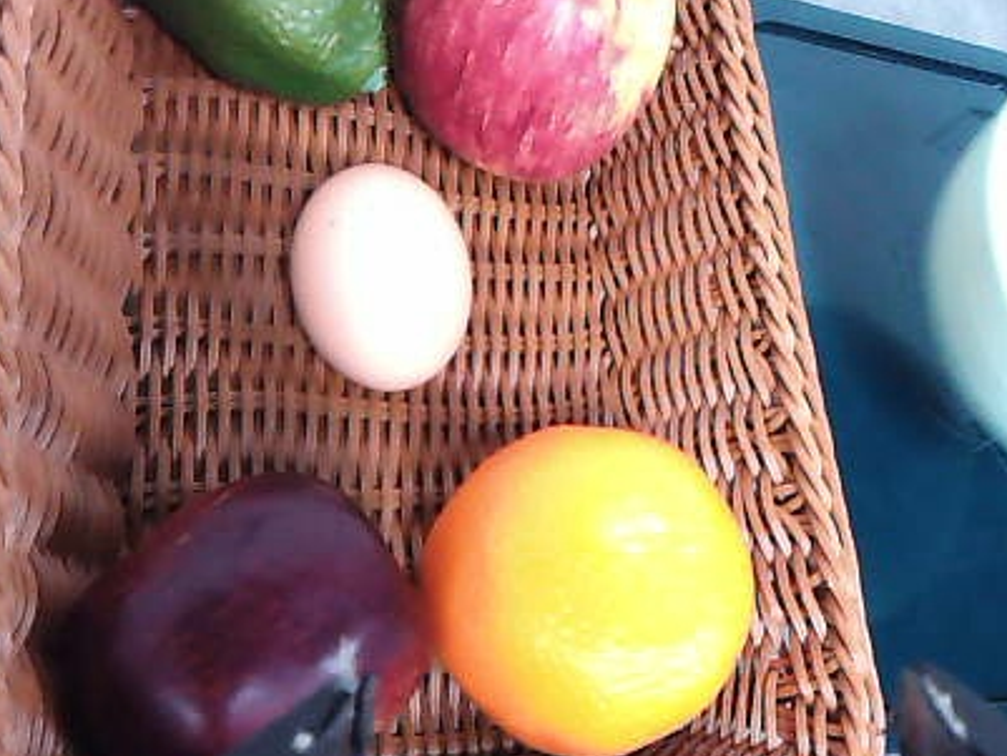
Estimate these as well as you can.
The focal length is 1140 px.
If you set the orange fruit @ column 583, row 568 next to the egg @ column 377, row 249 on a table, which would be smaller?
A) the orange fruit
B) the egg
B

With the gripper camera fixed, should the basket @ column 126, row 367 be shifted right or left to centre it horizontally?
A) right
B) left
A

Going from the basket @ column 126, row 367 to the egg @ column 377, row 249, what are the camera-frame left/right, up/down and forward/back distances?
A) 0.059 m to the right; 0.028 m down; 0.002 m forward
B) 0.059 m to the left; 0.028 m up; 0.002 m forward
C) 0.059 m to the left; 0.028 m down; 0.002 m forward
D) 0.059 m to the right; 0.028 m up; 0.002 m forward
D

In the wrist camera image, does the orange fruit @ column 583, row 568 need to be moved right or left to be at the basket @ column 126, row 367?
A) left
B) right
A

